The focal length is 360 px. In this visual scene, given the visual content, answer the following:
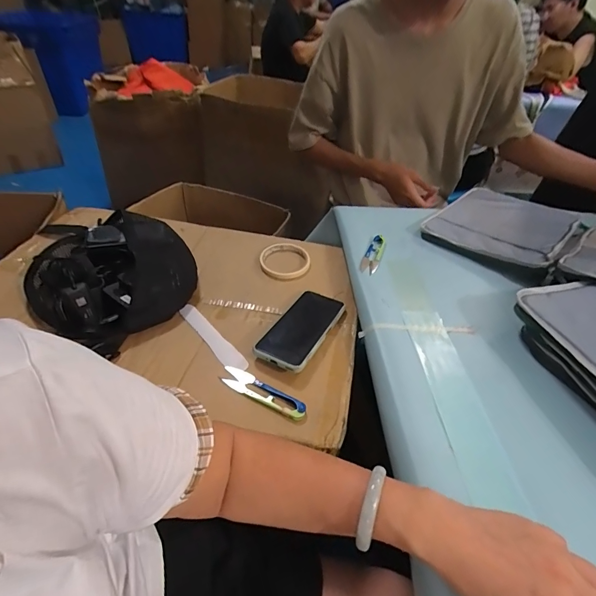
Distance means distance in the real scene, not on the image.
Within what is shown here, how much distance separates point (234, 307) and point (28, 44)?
68.09 inches

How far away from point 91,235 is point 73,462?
1.591 feet

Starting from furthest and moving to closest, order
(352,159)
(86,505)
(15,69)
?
1. (15,69)
2. (352,159)
3. (86,505)

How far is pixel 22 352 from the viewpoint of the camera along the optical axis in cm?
17.0

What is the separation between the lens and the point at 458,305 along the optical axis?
54.7 centimetres

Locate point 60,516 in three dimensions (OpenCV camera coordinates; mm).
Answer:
(-122, 112, 184)

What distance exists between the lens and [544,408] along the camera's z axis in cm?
42.6

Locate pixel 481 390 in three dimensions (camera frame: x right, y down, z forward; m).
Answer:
(0.231, 0.117, 0.451)

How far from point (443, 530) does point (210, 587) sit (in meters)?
0.28

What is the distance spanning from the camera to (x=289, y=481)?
0.31m

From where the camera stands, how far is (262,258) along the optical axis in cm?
65.1

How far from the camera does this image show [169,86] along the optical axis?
1.52 m

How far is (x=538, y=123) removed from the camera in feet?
5.21

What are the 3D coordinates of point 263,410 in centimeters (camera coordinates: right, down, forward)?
(-4.2, 13.5, 43.2)

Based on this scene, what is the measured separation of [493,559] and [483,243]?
0.52 m

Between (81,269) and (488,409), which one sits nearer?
(488,409)

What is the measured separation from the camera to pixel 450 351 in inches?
19.12

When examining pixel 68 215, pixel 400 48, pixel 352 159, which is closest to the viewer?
pixel 68 215

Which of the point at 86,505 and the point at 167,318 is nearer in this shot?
the point at 86,505

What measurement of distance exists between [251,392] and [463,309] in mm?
337

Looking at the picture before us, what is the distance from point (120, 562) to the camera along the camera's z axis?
358mm

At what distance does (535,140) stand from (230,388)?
2.892ft

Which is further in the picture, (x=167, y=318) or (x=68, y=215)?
(x=68, y=215)
